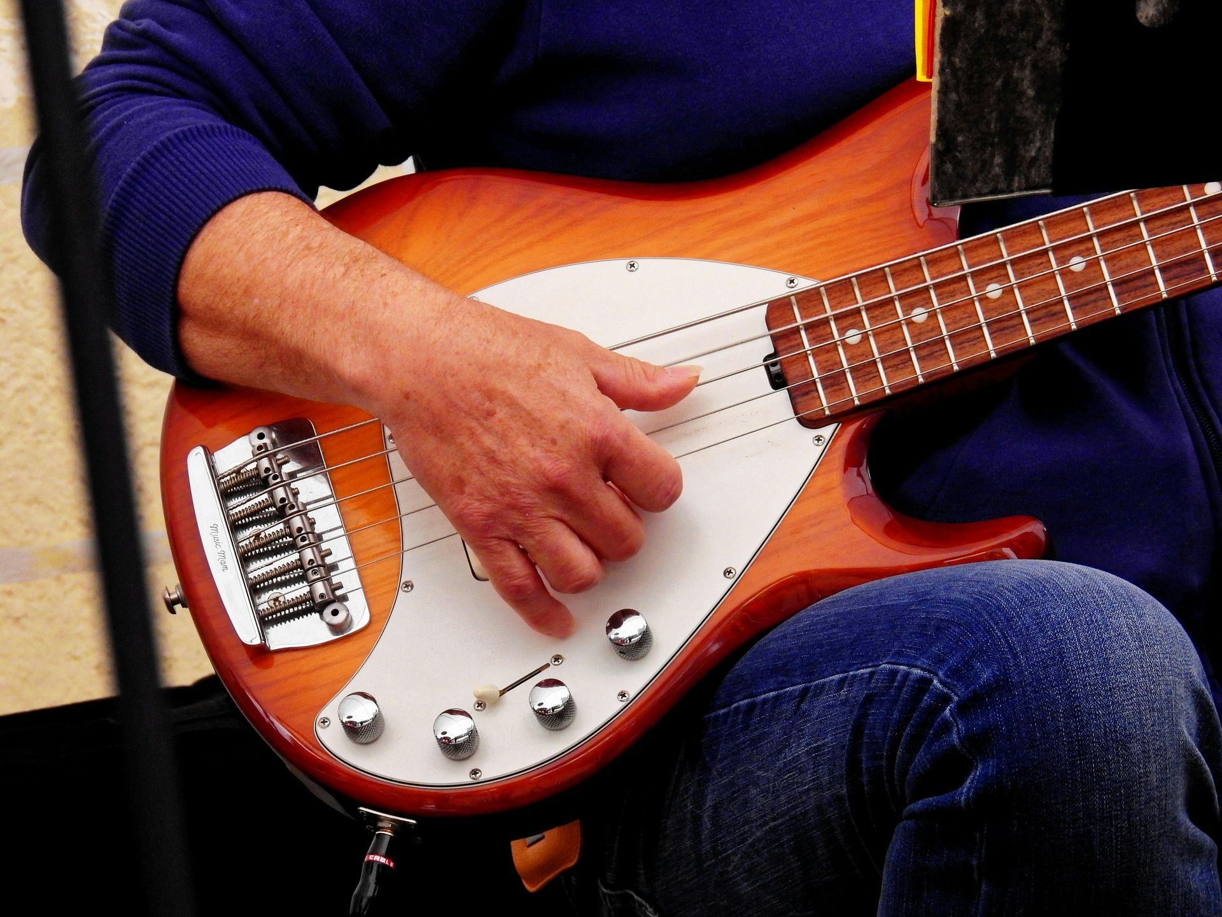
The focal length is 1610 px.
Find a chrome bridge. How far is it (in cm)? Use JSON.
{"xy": [277, 538], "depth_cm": 75.8}
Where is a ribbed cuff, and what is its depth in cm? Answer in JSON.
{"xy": [175, 224], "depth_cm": 75.6}
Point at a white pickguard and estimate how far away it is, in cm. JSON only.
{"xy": [653, 581], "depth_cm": 76.0}
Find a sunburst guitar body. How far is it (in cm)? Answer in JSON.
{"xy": [705, 572], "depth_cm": 76.1}
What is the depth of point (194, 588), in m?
0.755
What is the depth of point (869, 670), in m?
0.700
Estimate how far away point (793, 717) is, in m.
0.713
